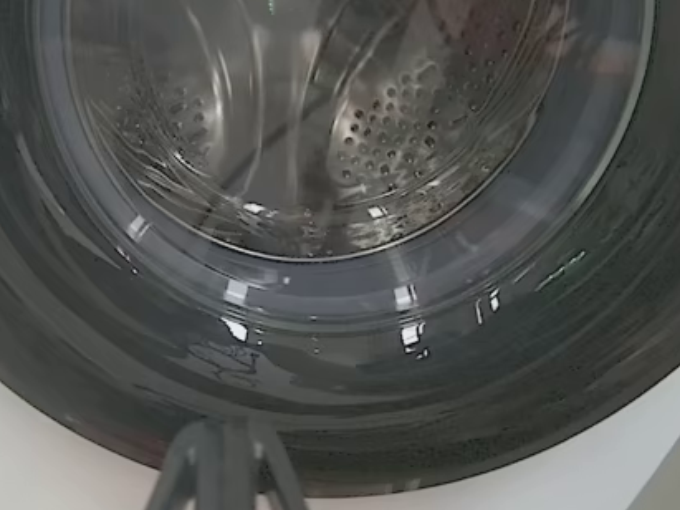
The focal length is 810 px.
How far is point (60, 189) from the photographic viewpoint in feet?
1.25

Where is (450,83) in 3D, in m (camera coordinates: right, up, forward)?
(0.053, 0.083, 0.407)

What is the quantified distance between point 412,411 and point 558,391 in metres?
0.07

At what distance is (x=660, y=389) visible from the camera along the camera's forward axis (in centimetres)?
48.0

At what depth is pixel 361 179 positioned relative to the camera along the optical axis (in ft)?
1.40

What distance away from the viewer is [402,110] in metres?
0.41

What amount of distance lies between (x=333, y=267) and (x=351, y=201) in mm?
39

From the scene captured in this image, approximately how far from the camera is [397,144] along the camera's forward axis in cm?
42.1

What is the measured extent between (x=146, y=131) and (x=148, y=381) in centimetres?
12.7

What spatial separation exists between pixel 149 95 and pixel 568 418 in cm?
26.8

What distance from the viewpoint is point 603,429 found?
1.608ft

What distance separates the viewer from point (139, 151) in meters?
0.40

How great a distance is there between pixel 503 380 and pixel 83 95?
0.818ft

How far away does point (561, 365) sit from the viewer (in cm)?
41.5

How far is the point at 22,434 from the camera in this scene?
1.454 feet

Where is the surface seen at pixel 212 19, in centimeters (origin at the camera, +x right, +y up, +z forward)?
(-6.0, 11.0, 38.0)

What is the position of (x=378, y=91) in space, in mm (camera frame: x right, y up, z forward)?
(18, 80, 406)
